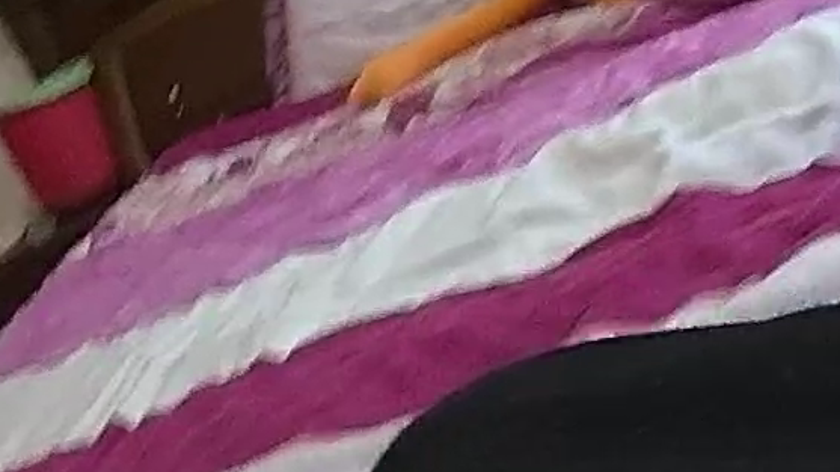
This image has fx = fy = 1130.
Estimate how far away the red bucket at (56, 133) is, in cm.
229.5
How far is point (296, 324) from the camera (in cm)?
78.6
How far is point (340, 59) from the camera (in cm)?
193.7
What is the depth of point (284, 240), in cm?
113.1
